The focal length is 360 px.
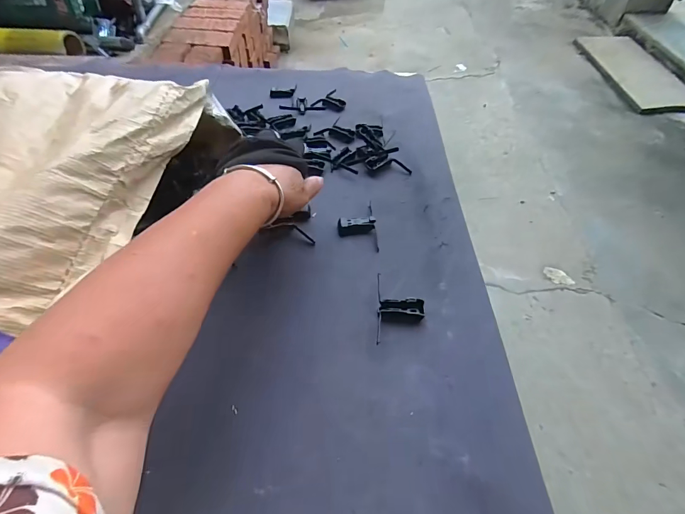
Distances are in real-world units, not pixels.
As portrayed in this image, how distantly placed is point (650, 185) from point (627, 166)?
100 millimetres

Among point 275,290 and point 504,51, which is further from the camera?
point 504,51

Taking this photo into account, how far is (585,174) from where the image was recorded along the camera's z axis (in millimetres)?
1215

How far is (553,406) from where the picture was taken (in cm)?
79.0

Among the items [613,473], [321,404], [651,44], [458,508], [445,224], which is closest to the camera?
[458,508]

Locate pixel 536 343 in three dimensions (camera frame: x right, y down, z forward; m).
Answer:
(0.482, 0.211, 0.890)

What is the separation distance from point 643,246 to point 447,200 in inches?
39.17

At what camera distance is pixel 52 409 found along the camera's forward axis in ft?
0.56

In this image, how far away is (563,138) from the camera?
1.39 m

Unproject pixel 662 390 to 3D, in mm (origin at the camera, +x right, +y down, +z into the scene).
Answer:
(738, 305, 827)

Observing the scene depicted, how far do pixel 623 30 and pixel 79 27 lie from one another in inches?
98.36

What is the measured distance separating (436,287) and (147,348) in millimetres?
290

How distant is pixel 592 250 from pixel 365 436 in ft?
3.48

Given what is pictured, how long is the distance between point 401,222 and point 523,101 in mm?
1446

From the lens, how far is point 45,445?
16.3 cm

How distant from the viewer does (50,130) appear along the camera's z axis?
0.42 meters

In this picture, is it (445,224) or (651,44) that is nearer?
(445,224)

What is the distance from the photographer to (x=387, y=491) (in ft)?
0.94

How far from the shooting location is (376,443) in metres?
0.31

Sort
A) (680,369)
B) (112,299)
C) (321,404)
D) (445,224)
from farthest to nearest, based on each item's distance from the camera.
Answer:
1. (680,369)
2. (445,224)
3. (321,404)
4. (112,299)

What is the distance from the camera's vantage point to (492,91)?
158.5 cm

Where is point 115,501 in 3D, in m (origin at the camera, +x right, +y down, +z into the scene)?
(-0.109, 0.118, 0.181)
